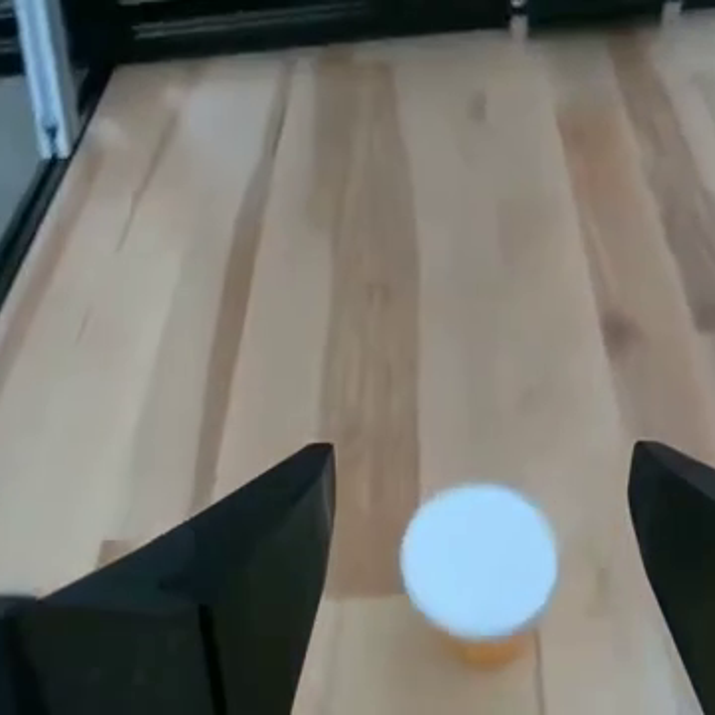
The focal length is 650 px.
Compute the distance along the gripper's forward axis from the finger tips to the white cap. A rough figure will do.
60 millimeters
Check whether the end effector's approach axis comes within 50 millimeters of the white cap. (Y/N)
N
